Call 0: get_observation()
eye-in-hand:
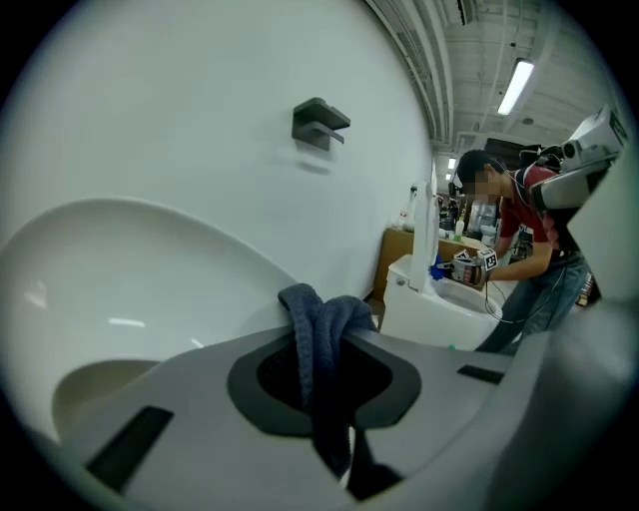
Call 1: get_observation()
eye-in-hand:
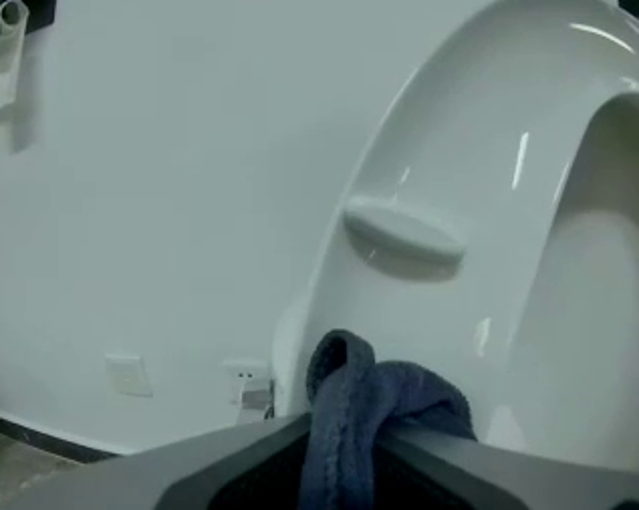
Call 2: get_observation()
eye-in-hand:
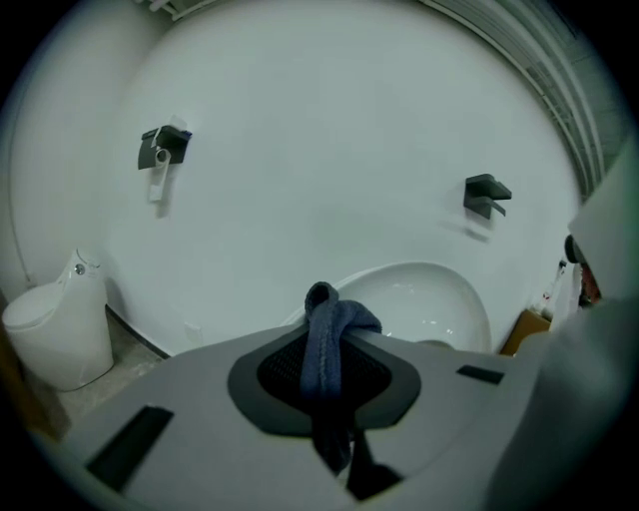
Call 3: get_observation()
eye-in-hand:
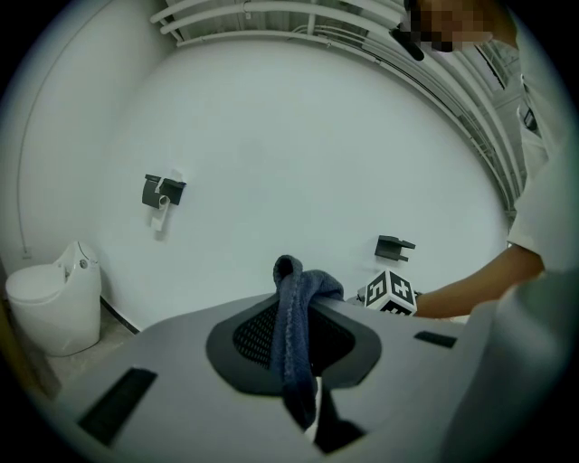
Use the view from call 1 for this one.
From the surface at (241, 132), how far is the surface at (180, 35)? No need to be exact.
17 cm
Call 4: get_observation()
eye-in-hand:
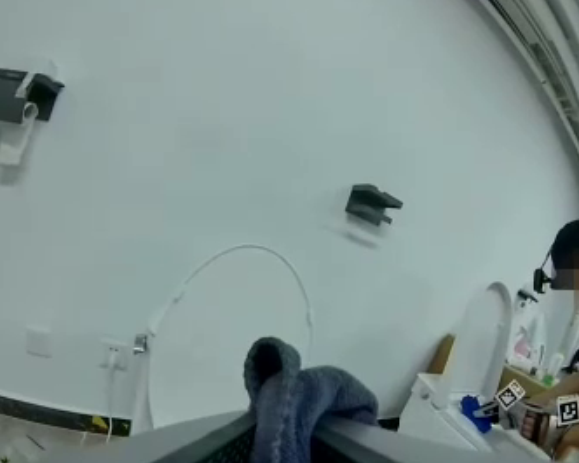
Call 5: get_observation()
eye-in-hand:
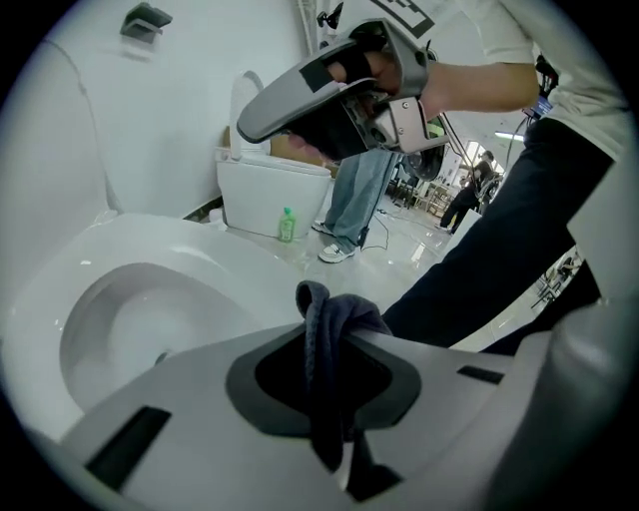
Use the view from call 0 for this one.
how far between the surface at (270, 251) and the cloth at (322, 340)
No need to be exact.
38 cm
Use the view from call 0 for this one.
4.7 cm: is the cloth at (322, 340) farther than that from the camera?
yes
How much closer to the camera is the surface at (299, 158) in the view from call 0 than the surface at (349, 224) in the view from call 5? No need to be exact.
49 cm
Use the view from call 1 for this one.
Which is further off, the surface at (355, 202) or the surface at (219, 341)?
the surface at (219, 341)
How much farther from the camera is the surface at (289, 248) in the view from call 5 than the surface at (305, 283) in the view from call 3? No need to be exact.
83 cm
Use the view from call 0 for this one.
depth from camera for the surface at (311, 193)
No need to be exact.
49 cm
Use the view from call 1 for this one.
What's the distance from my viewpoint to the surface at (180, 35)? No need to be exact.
36 cm
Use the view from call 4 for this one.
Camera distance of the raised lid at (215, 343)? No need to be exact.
48 cm
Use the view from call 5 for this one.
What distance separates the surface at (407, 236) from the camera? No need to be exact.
164 cm
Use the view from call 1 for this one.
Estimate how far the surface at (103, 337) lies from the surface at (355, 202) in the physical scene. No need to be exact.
59 cm
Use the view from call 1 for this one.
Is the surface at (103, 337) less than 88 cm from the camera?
yes
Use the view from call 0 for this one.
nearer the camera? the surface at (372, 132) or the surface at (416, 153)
the surface at (372, 132)
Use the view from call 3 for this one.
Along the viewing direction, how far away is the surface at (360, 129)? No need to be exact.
60 cm
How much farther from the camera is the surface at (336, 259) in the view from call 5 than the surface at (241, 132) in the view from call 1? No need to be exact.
51 cm
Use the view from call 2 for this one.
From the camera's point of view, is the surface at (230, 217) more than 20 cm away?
yes
